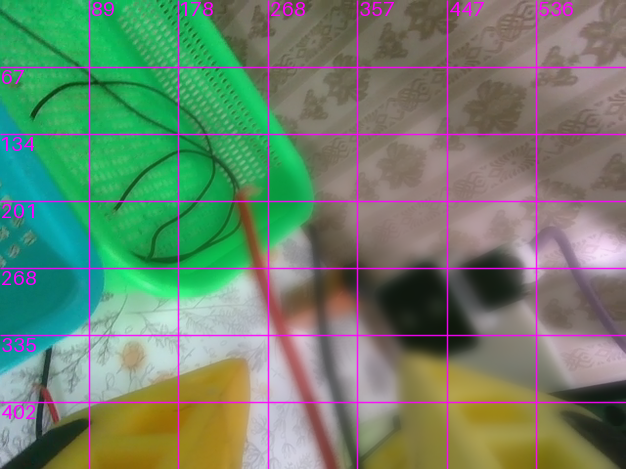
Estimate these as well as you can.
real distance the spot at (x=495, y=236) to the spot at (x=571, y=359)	20.4 centimetres
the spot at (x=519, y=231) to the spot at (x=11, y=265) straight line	52.1 centimetres
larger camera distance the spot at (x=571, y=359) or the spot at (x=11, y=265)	The spot at (x=571, y=359)
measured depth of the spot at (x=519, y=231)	49.6 centimetres
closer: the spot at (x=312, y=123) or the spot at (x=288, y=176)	The spot at (x=288, y=176)
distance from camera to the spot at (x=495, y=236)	51.1 centimetres
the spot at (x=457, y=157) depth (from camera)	49.9 centimetres
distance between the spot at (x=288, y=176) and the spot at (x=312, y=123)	17.4 centimetres
